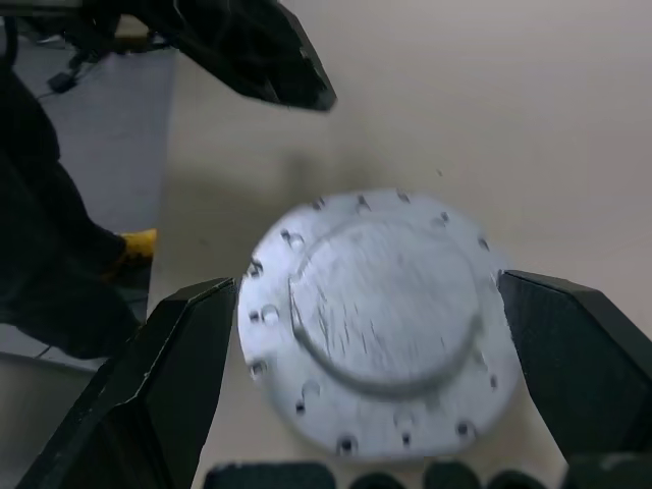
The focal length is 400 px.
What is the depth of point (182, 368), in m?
0.068
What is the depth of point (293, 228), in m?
0.125
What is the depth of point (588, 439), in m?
0.067
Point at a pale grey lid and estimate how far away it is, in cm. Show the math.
Position in the image: (371, 322)
Edge pixels: (356, 192), (395, 459)
Apparent span = sqrt((395 - 356)^2 + (459 - 192)^2) = 270 px
Actual span ≈ 7.6 cm
Distance = focal length * actual span / apparent span = 400 * 7.6 / 270 = 11.3 cm
